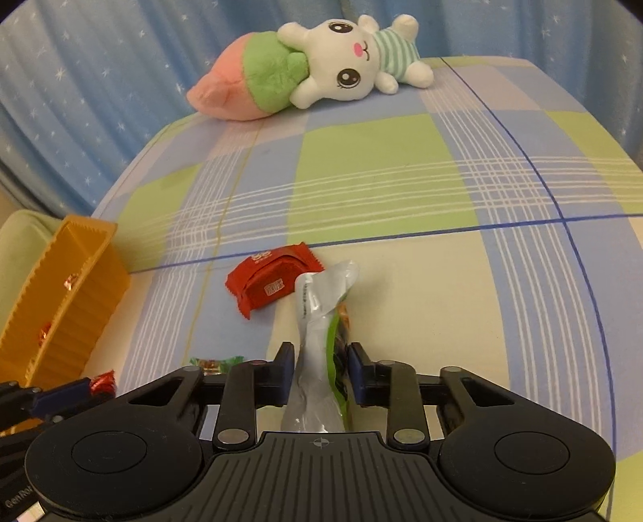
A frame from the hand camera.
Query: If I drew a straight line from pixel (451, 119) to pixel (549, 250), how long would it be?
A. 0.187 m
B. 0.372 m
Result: A
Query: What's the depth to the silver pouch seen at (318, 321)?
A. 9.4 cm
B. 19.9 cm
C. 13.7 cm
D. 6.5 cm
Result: C
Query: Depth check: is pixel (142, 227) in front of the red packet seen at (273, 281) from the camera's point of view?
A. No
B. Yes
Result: A
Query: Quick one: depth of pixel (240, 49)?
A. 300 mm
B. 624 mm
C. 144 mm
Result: A
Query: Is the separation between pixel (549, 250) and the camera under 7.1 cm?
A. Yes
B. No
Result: B
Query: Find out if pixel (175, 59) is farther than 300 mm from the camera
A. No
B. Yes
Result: B
